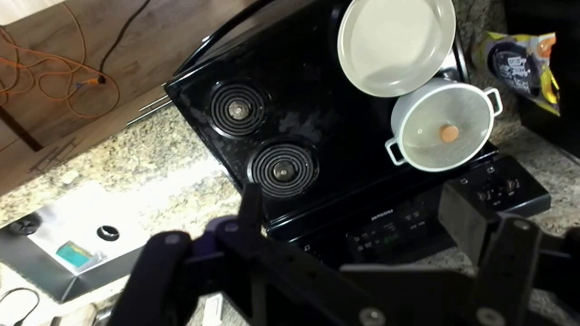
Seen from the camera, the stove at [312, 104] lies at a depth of 38 in.
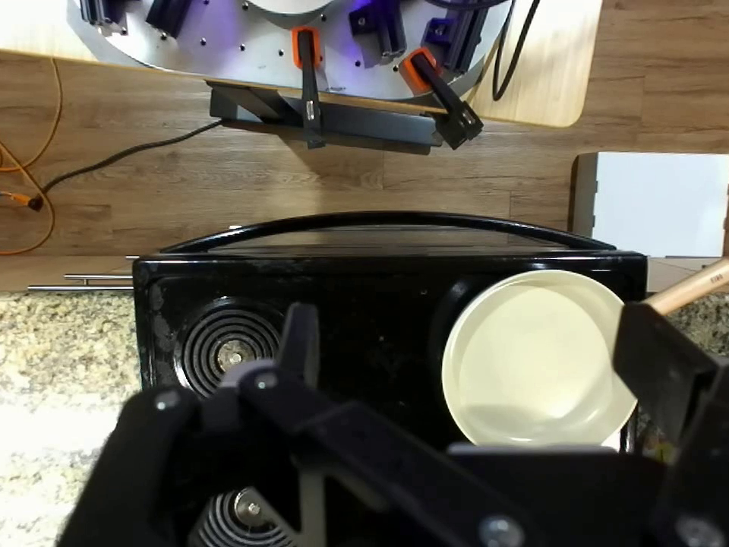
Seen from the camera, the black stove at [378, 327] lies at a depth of 34 in.
